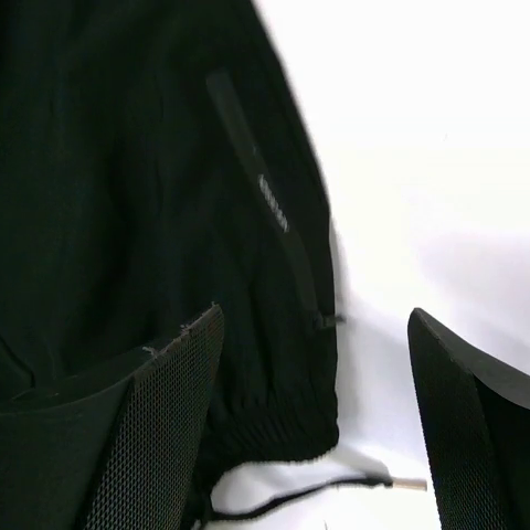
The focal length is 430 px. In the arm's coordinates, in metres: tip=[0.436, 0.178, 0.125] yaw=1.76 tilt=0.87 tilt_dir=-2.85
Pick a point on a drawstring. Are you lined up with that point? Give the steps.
Drawstring: pixel (296, 496)
Where the gripper would land, going straight down: (342, 298)
Gap right in the picture ≈ -0.029 m
Gap up in the picture ≈ -0.125 m
Picture right, in the arm's axes = (cos(yaw), sin(yaw)) = (cos(1.76), sin(1.76)) = (-0.188, 0.982)
Picture up, in the arm's axes = (-sin(yaw), cos(yaw)) = (-0.982, -0.188)
Move = gap right × picture right + gap up × picture up = -0.029 × (-0.188, 0.982) + (-0.125) × (-0.982, -0.188) = (0.128, -0.005) m
Target = tip + move = (0.436, 0.178) + (0.128, -0.005) = (0.564, 0.173) m
Distance to move = √(0.128² + (-0.005)²) = 0.128 m
Lined up (within 0.02 m)? 0.128 ≥ 0.02, so no
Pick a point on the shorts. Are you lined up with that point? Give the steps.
Shorts: pixel (124, 166)
Where the gripper would land, going straight down: (342, 298)
Gap right in the picture ≈ -0.128 m
Gap up in the picture ≈ 0.078 m
Picture right, in the arm's axes = (cos(yaw), sin(yaw)) = (cos(1.76), sin(1.76)) = (-0.188, 0.982)
Picture up, in the arm's axes = (-sin(yaw), cos(yaw)) = (-0.982, -0.188)
Move = gap right × picture right + gap up × picture up = -0.128 × (-0.188, 0.982) + 0.078 × (-0.982, -0.188) = (-0.053, -0.140) m
Target = tip + move = (0.436, 0.178) + (-0.053, -0.140) = (0.383, 0.038) m
Distance to move = √((-0.053)² + (-0.140)²) = 0.150 m
Lined up (within 0.02 m)? 0.150 ≥ 0.02, so no
